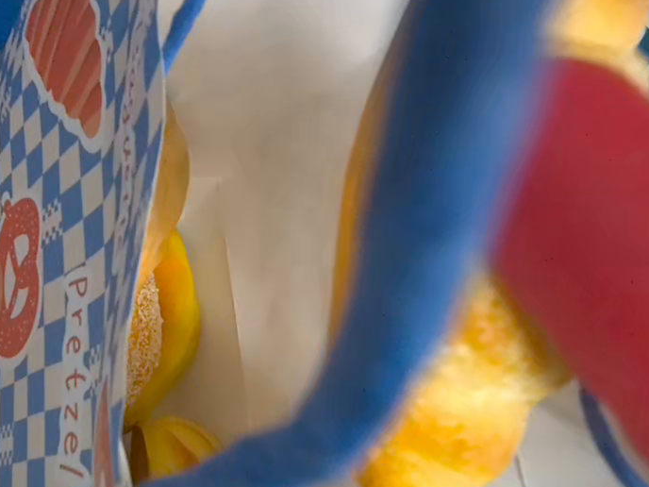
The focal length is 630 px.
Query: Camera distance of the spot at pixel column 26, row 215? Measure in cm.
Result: About 18.8 centimeters
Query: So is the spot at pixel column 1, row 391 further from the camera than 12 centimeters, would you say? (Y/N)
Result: Y
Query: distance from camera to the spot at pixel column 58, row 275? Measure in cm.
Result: About 16.1 centimeters
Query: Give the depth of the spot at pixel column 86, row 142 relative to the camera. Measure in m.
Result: About 0.159 meters
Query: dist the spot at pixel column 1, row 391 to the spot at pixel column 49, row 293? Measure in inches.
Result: About 1.8 inches
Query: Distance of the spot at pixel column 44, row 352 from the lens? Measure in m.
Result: About 0.162 meters
